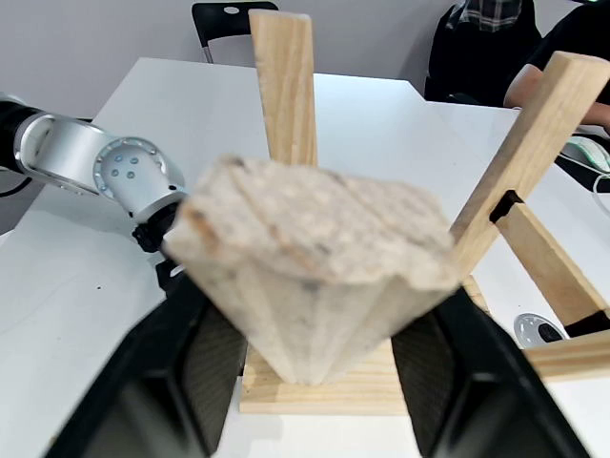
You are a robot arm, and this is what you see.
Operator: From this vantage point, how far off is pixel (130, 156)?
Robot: The range from the camera to pixel (130, 156) is 24.4 cm.
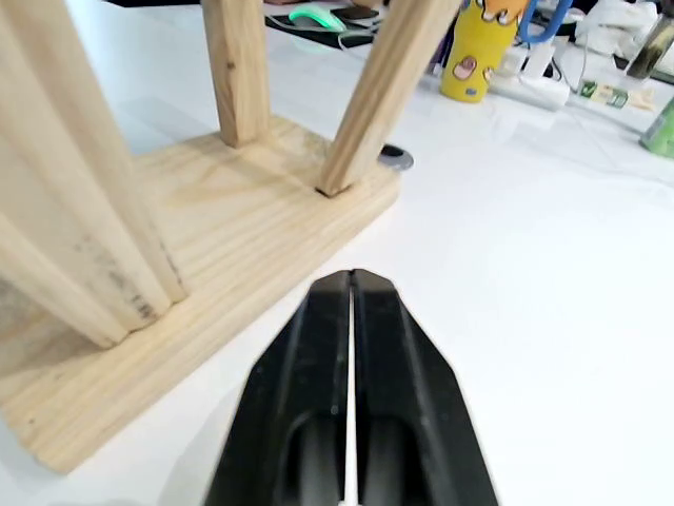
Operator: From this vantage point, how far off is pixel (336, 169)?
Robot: The range from the camera to pixel (336, 169) is 20.1 cm.
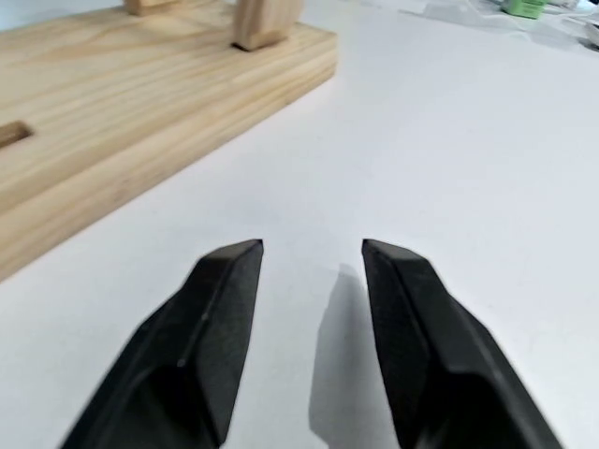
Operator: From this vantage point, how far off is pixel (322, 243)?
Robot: The range from the camera to pixel (322, 243) is 11.2 cm.
